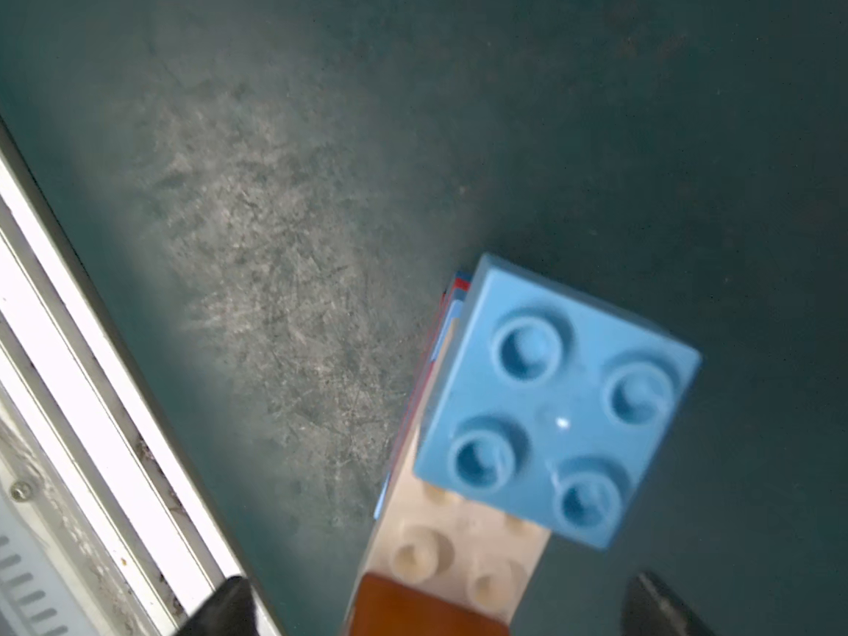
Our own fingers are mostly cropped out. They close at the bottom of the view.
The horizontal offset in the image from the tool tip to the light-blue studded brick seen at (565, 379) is 0.021 meters right.
